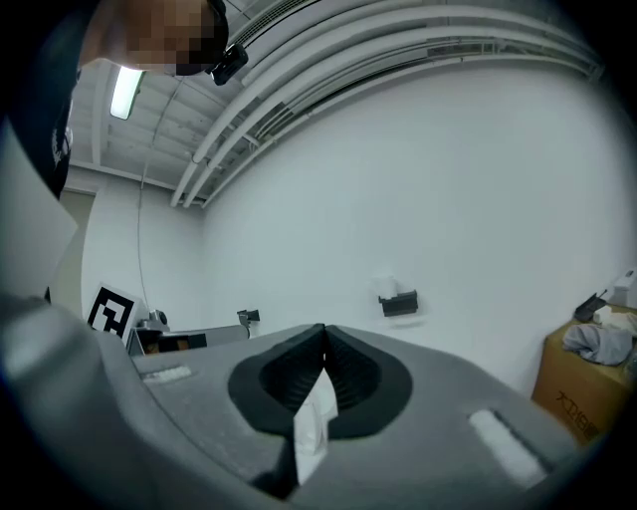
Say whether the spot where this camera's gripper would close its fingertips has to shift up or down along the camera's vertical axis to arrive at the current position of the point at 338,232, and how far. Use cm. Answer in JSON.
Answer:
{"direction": "up", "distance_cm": 16.6}

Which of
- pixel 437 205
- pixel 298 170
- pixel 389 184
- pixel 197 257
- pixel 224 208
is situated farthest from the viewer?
pixel 197 257

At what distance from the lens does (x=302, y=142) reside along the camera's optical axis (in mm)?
1109

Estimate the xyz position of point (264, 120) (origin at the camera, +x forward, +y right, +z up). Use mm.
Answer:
(1172, -554, 1320)

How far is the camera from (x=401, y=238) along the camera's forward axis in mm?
700

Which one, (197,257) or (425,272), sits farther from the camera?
(197,257)

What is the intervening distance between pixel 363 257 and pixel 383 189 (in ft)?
1.290

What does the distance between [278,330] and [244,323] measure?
1.081 ft

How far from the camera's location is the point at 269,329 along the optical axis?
1095 mm

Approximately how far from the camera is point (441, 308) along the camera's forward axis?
57.2 cm

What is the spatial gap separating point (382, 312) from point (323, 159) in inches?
41.24

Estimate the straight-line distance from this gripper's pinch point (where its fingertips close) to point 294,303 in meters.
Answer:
0.950

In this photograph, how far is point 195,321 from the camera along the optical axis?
1.581m

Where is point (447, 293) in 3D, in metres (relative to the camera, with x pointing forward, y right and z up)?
(0.567, 0.598, -0.195)

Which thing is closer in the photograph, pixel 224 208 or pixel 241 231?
pixel 241 231

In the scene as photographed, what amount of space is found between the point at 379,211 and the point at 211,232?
2.092 meters

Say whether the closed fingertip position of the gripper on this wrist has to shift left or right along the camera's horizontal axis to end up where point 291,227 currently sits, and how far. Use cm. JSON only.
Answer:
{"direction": "left", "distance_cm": 19.8}

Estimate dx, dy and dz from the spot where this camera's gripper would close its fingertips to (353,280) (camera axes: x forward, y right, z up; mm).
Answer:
(699, 195, -104)

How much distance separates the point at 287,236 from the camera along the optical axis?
1.075 m

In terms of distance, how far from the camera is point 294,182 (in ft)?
3.601

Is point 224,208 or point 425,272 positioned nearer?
point 425,272

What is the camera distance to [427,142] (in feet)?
2.102

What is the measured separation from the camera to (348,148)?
2.911 ft

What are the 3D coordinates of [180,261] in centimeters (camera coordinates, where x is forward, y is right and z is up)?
(163.9, -191.6, -13.5)

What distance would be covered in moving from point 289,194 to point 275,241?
0.378 m

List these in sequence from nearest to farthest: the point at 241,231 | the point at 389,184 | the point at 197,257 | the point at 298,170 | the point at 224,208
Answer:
1. the point at 389,184
2. the point at 298,170
3. the point at 241,231
4. the point at 224,208
5. the point at 197,257

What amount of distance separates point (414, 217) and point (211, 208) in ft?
8.093
